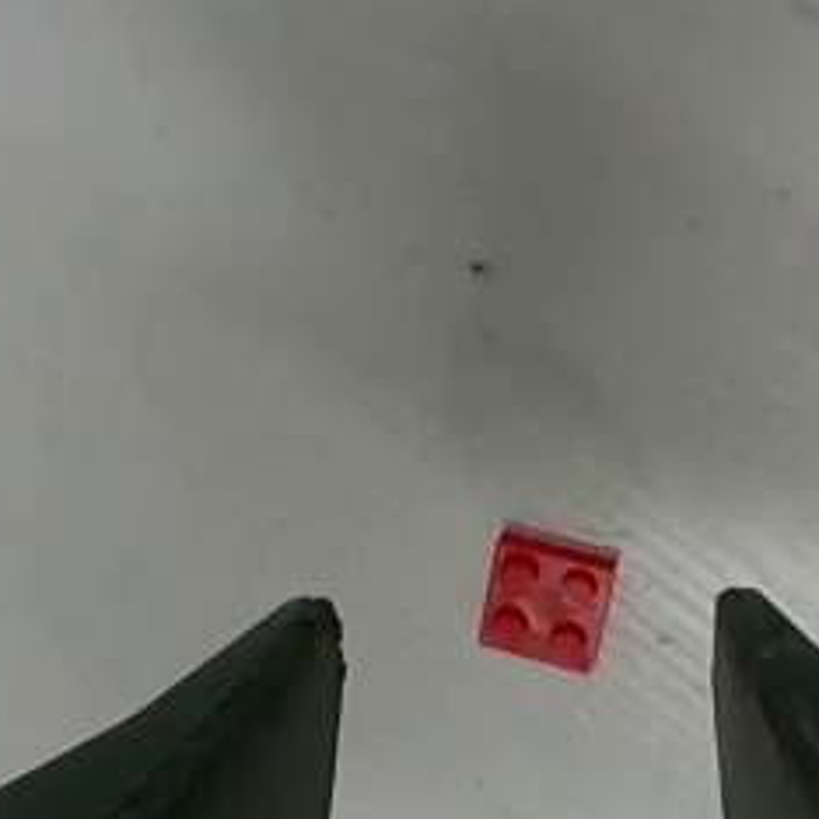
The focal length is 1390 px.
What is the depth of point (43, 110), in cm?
17.5
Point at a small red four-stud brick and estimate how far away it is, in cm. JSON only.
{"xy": [551, 600], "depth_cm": 18.4}
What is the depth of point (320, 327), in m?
0.178
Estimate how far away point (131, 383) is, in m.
0.186
